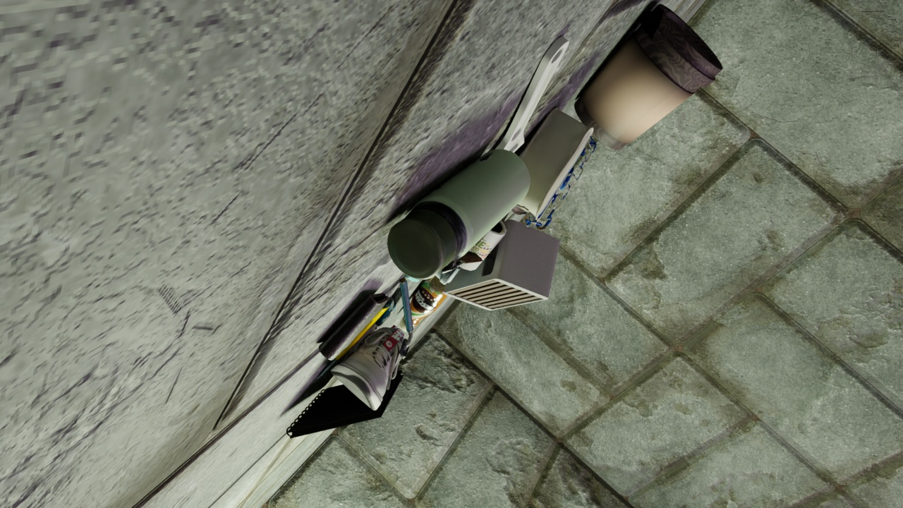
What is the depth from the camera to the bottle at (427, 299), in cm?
140.4
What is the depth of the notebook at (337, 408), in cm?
117.4
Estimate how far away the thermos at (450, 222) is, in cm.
73.1
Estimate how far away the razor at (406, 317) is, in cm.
106.7
